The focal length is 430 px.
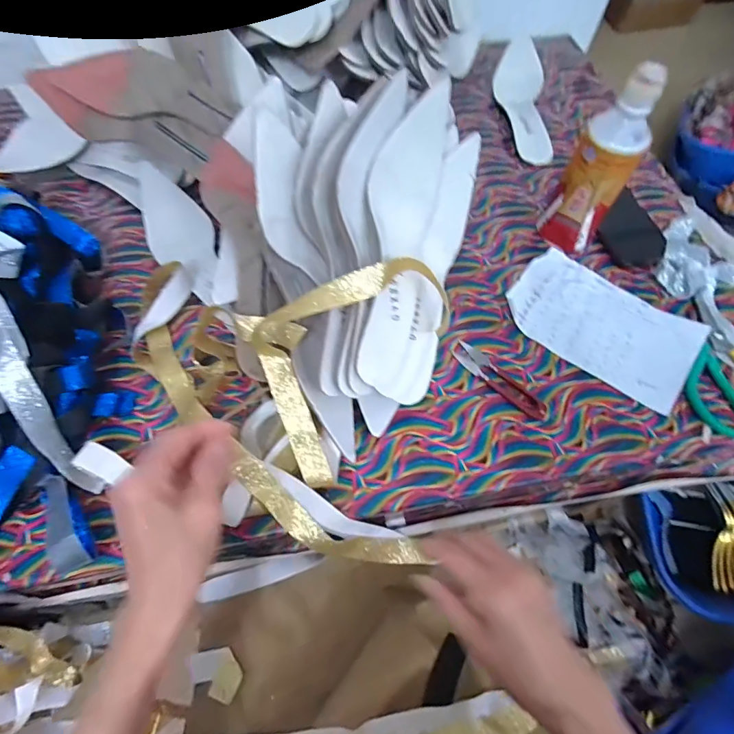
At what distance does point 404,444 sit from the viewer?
0.430 meters

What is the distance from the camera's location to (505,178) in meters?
0.624

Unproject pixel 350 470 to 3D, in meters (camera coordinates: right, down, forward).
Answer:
(-0.016, 0.100, 0.414)

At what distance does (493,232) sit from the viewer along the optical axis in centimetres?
56.9

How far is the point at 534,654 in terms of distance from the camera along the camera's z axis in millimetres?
289

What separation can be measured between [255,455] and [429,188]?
294 mm

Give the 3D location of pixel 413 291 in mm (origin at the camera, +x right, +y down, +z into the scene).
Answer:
(44, -70, 400)

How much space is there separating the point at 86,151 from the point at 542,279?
2.145ft

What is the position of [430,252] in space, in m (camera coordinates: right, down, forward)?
(0.063, -0.115, 0.428)

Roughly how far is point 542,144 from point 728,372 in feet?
1.313

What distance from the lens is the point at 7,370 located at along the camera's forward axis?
361 mm

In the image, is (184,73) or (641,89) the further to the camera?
(184,73)

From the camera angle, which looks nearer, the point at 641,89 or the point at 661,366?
the point at 641,89

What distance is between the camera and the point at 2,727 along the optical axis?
17.30 inches

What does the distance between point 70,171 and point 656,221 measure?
81.2 cm

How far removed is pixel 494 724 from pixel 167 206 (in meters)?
0.647

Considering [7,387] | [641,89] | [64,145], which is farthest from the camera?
[64,145]

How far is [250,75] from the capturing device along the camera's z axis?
1.706 ft

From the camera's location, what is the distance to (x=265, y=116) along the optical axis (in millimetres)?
326

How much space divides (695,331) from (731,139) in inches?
59.28

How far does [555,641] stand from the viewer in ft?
0.991

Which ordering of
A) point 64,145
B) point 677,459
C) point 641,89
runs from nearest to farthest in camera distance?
point 641,89 → point 677,459 → point 64,145

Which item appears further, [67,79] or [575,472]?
[67,79]
